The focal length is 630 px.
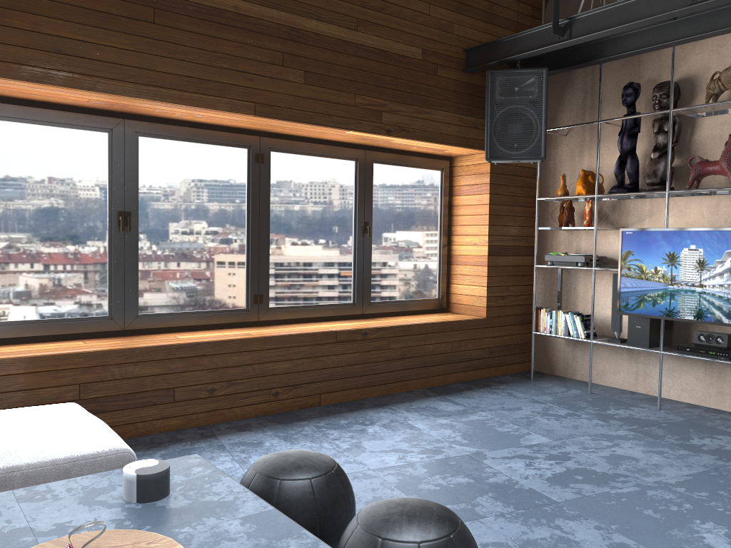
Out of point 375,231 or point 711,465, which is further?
point 375,231

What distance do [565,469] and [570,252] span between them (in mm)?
2667

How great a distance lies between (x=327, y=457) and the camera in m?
2.10

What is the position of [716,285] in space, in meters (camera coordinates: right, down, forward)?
(2.28, 0.09, 4.12)

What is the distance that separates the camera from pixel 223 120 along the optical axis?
422 centimetres

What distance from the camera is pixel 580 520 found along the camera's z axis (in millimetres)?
2684

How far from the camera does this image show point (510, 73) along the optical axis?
4.77m

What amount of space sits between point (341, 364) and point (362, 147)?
1.79 meters

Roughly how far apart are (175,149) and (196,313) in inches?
44.1

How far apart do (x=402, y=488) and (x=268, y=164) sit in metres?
2.61

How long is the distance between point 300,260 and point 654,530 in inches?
120

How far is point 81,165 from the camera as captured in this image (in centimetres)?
388

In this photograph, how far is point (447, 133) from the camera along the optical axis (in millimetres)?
5095

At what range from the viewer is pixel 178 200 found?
4265mm

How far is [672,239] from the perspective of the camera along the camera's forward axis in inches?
171

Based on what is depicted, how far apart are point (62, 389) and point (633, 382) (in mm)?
4163

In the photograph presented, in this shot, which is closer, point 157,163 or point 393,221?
point 157,163

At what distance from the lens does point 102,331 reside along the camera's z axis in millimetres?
3993

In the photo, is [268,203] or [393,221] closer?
[268,203]

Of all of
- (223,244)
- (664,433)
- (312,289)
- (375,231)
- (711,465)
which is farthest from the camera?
(375,231)

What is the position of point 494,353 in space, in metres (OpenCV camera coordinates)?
(1.13, 0.71, 5.56)

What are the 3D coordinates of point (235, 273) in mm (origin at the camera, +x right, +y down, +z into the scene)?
(-930, 7, 4543)

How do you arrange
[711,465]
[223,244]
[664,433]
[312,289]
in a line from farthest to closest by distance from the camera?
[312,289] → [223,244] → [664,433] → [711,465]
